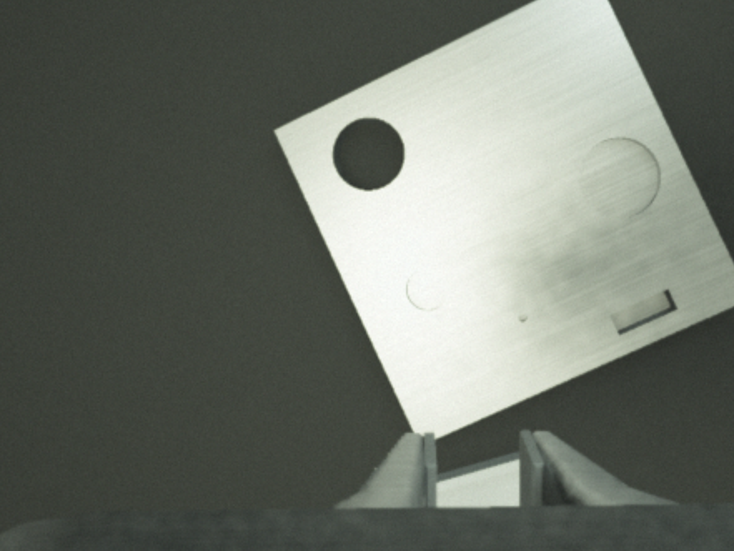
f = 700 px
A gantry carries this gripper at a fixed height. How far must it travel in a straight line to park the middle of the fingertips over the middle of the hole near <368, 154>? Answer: 11 cm
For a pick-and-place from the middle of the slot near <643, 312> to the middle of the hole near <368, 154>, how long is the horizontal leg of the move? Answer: 17 cm
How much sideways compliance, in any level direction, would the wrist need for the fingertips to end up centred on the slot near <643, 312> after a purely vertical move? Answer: 9 cm
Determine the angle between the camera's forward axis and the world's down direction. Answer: 10 degrees
